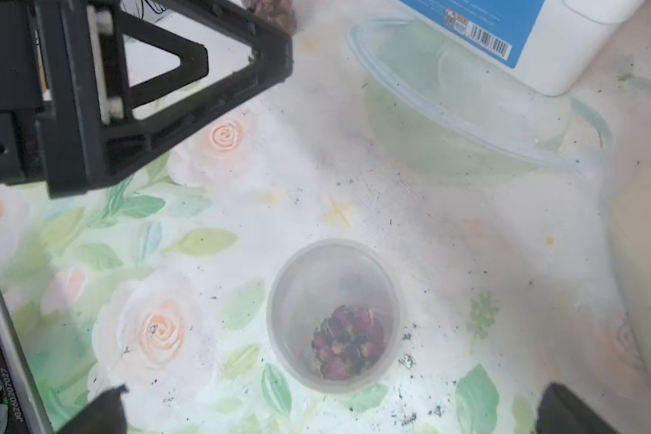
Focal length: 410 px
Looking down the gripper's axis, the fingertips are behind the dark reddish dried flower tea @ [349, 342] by 6.6 in.
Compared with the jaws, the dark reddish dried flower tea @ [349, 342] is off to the right.
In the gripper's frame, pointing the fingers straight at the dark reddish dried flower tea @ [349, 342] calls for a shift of 0.6 in right and 6.5 in down.
